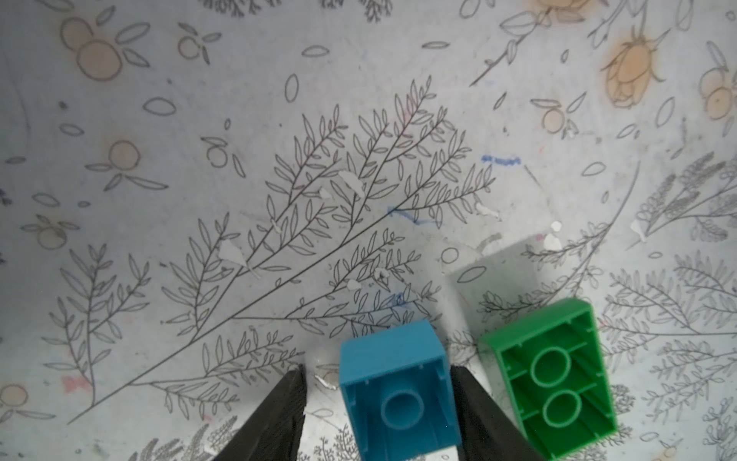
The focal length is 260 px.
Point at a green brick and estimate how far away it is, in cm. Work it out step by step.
Location: (554, 370)
Opposite edges: (510, 402), (602, 358)
Apparent span = √((602 - 510)² + (402 - 358)²) = 102 px
Actual span ≈ 3.2 cm
Depth = focal length · actual span / apparent span = 260 · 3.2 / 102 = 8.2 cm
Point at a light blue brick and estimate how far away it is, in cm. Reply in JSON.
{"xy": [395, 383], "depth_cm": 7.9}
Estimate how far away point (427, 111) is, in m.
0.083
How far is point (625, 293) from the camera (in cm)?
10.1
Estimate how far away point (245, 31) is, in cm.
7.5
